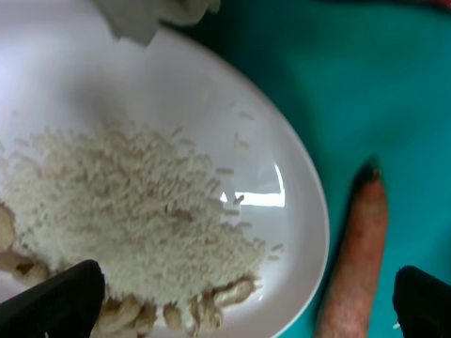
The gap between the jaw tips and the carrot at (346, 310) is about seven centimetres.
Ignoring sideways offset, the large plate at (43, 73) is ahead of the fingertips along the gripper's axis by four centimetres.
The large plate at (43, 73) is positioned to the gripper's left.
